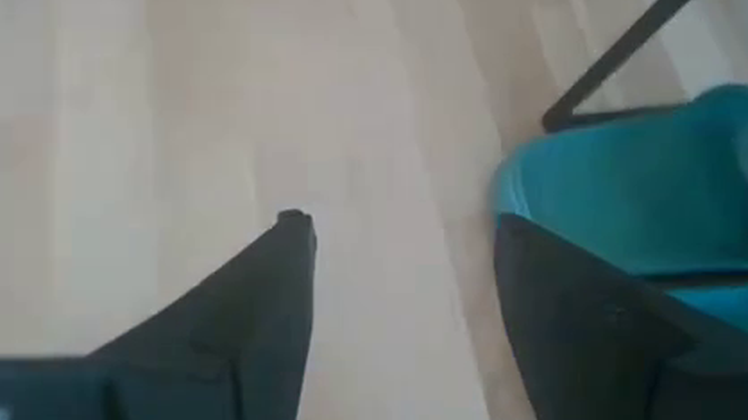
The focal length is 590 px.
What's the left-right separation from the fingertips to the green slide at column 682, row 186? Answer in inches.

6.4 right

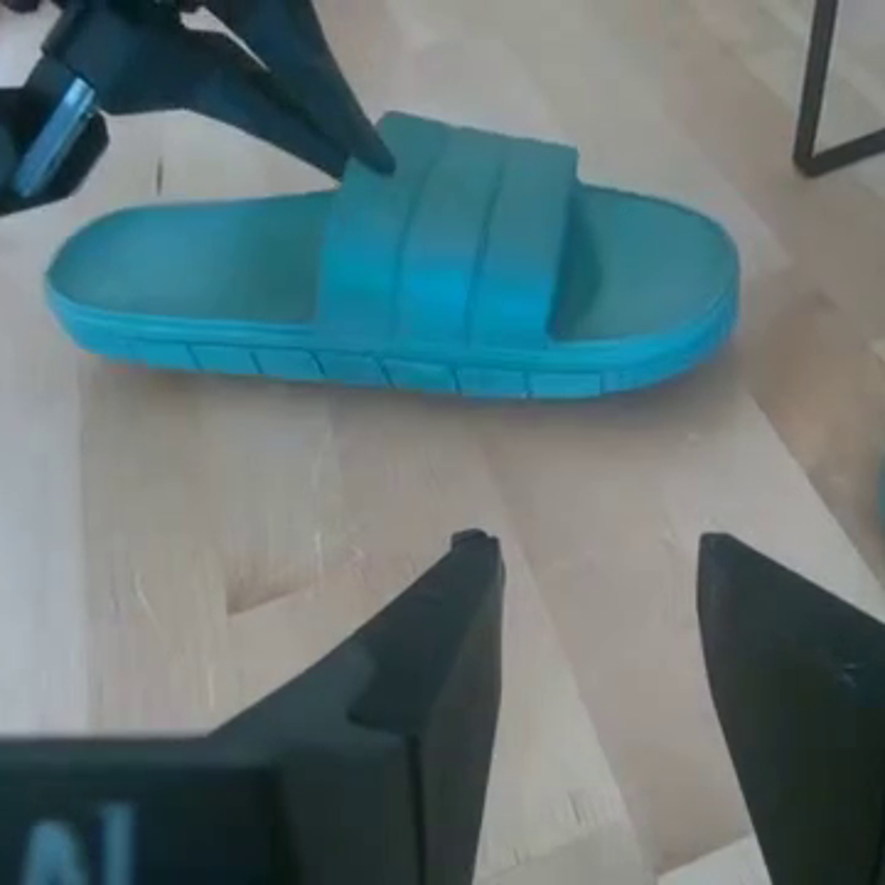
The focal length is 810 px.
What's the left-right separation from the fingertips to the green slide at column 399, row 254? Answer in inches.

2.1 left

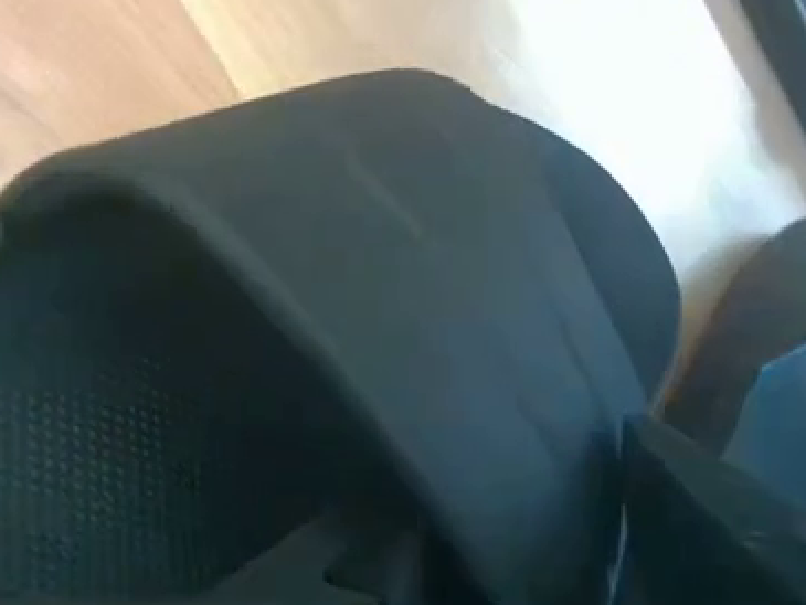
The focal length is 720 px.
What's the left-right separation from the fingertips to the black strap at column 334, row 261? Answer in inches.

1.1 left

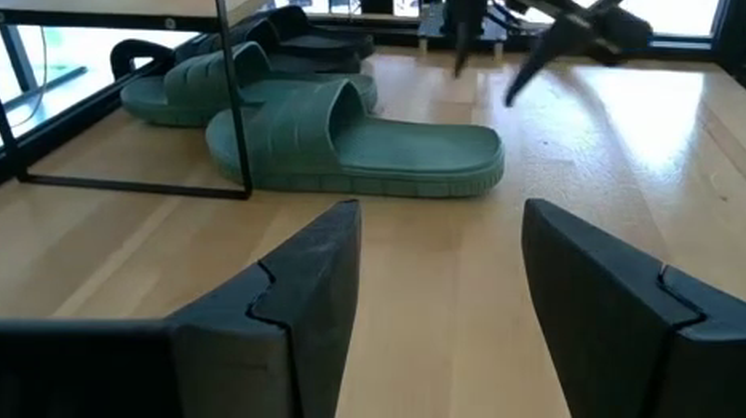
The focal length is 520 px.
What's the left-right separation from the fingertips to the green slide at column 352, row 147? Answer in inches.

1.9 left

